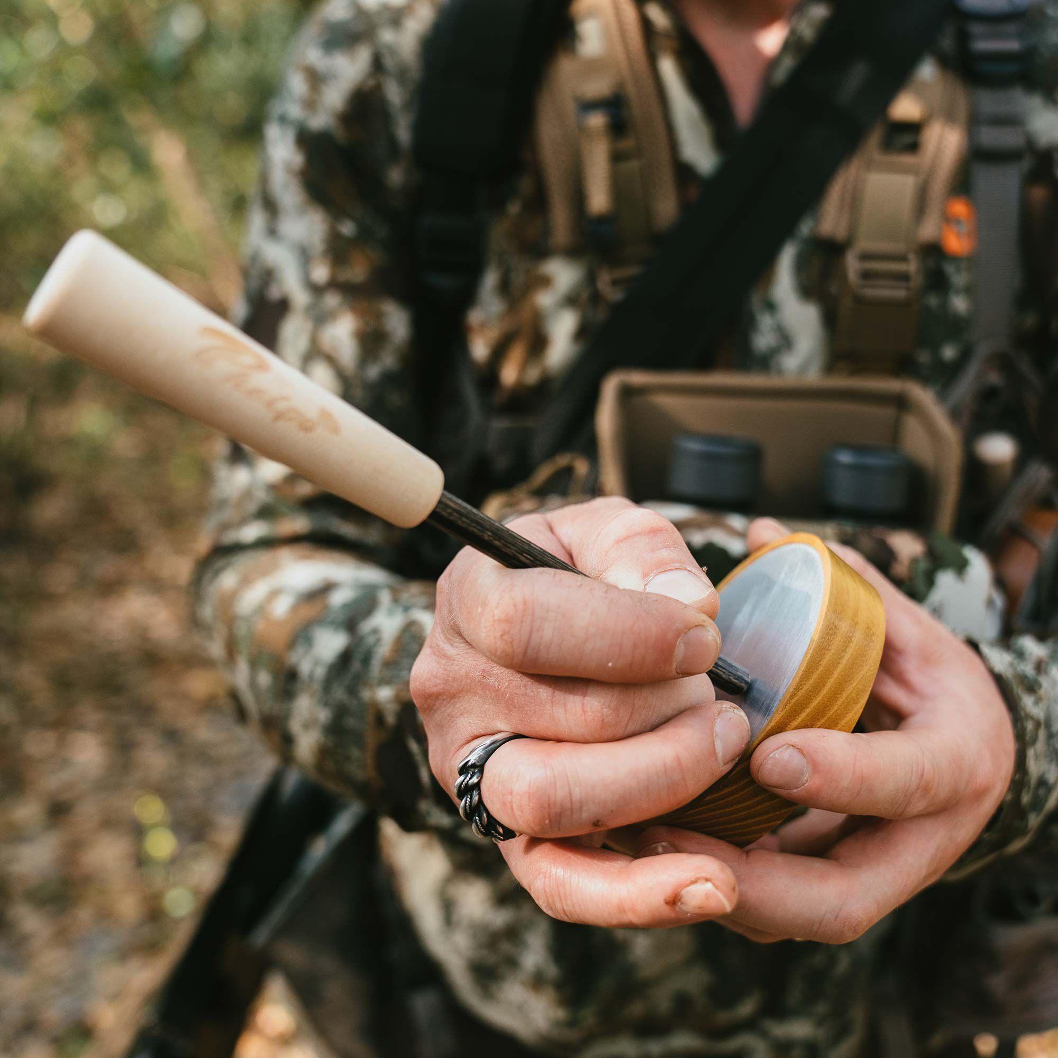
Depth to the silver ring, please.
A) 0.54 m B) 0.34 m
B
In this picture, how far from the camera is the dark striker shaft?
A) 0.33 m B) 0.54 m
A
